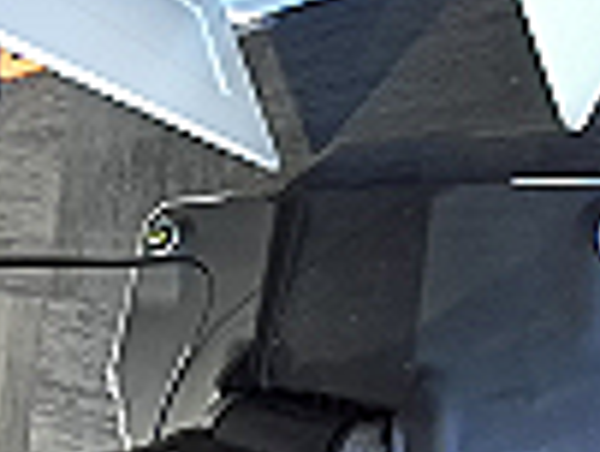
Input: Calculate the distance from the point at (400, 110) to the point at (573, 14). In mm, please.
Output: 400
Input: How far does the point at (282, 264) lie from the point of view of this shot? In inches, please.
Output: 25.8
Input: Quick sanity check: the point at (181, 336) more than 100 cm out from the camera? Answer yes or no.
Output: no
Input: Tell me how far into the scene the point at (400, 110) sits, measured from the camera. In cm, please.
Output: 88.6
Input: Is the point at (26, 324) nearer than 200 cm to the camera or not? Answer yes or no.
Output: yes
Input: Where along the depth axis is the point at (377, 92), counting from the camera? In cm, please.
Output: 91.3
